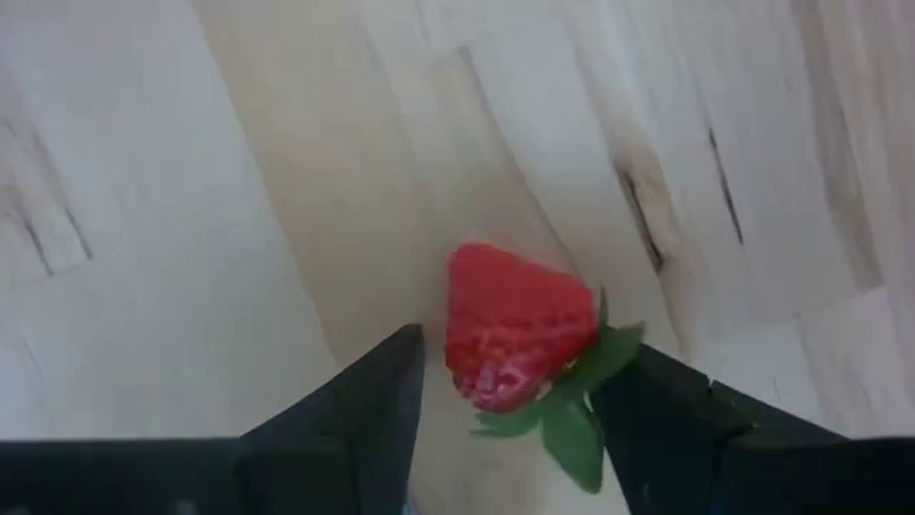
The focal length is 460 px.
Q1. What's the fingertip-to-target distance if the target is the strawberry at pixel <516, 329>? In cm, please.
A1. 1.9 cm.

